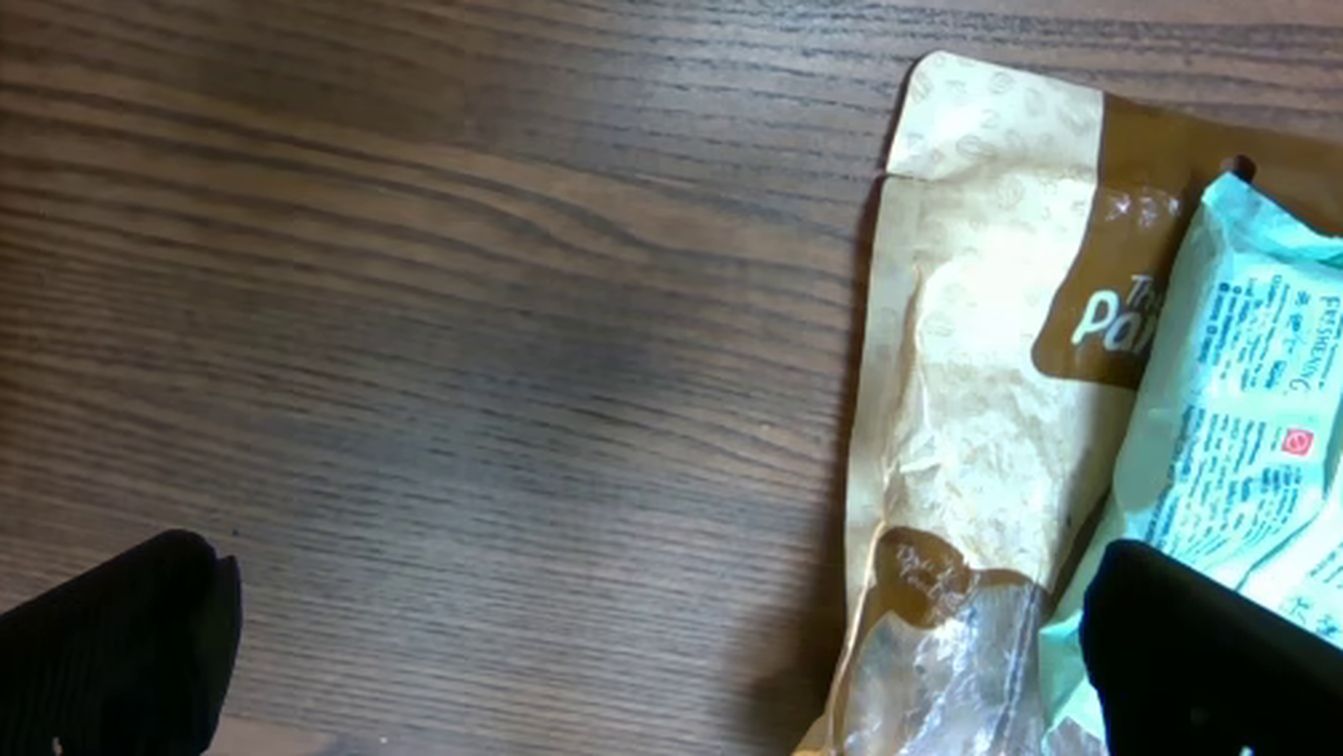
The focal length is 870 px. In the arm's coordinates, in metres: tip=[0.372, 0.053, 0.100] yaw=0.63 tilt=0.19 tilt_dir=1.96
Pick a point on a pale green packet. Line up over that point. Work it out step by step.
Pale green packet: at (1304, 463)
Going straight down, the gripper lands at: (612, 300)
Error right in the image ~ 0.140 m
Error up in the image ~ -0.024 m
Image right, in the arm's axes = (cos(yaw), sin(yaw)) = (cos(0.63), sin(0.63)) = (0.808, 0.589)
Image up, in the arm's axes = (-sin(yaw), cos(yaw)) = (-0.589, 0.808)
Move = error right * image right + error up * image up = 0.140 * (0.808, 0.589) + (-0.024) * (-0.589, 0.808) = (0.127, 0.063) m
New position = tip + move = (0.372, 0.053) + (0.127, 0.063) = (0.499, 0.116) m
Distance to move = sqrt(0.127**2 + 0.063**2) = 0.142 m
Already lined up (within 0.02 m)? 0.142 >= 0.02, so no
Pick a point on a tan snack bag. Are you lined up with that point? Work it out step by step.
Tan snack bag: at (1047, 177)
Going straight down, the gripper lands at: (612, 300)
Error right in the image ~ 0.094 m
Error up in the image ~ 0.029 m
Image right, in the arm's axes = (cos(yaw), sin(yaw)) = (cos(0.63), sin(0.63)) = (0.808, 0.589)
Image up, in the arm's axes = (-sin(yaw), cos(yaw)) = (-0.589, 0.808)
Move = error right * image right + error up * image up = 0.094 * (0.808, 0.589) + 0.029 * (-0.589, 0.808) = (0.059, 0.079) m
New position = tip + move = (0.372, 0.053) + (0.059, 0.079) = (0.431, 0.132) m
Distance to move = sqrt(0.059**2 + 0.079**2) = 0.099 m
Lined up (within 0.02 m)? 0.099 >= 0.02, so no
